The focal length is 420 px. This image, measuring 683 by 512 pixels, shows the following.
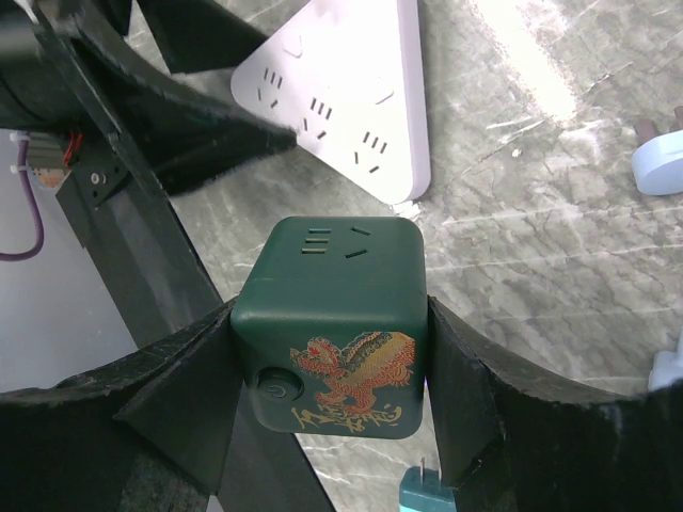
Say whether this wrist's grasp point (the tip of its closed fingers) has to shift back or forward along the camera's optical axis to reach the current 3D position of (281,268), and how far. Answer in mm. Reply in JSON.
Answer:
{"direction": "back", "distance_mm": 20}

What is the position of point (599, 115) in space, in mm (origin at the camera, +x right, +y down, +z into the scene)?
(136, -75, 226)

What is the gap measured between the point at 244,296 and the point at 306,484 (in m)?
0.288

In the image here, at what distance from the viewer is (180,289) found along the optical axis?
374 millimetres

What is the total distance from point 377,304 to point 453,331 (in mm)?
21

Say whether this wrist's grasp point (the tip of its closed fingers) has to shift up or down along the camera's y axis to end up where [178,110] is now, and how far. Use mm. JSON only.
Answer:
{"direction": "up", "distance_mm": 88}

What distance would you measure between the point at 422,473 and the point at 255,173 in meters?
0.253

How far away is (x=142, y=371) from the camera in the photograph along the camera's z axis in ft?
0.265

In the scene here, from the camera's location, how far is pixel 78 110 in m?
0.222

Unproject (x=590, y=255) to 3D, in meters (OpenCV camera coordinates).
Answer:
(0.137, 0.001, 0.237)

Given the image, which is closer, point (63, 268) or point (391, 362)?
point (391, 362)

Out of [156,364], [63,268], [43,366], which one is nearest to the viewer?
[156,364]

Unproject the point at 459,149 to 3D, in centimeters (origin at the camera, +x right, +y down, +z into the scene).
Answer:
(6.8, -6.4, 25.9)

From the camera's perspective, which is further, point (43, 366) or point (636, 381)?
point (43, 366)

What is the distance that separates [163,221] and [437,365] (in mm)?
324

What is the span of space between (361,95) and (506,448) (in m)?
0.212

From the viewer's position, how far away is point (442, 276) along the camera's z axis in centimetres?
27.5

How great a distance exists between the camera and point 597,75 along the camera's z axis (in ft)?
0.735

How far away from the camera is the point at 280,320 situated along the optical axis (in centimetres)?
11.4

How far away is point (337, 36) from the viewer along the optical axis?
236 millimetres

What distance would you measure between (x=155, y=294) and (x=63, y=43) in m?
0.270

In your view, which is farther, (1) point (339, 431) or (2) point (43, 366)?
(2) point (43, 366)

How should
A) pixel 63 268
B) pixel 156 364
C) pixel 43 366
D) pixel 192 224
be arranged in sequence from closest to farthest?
pixel 156 364 → pixel 192 224 → pixel 63 268 → pixel 43 366

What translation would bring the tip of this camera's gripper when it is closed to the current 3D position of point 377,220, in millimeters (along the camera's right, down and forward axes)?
(15, -30, 2)

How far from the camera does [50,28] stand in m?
0.157

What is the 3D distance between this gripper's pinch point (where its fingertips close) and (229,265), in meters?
0.223

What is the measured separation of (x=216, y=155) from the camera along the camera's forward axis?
23.1 centimetres
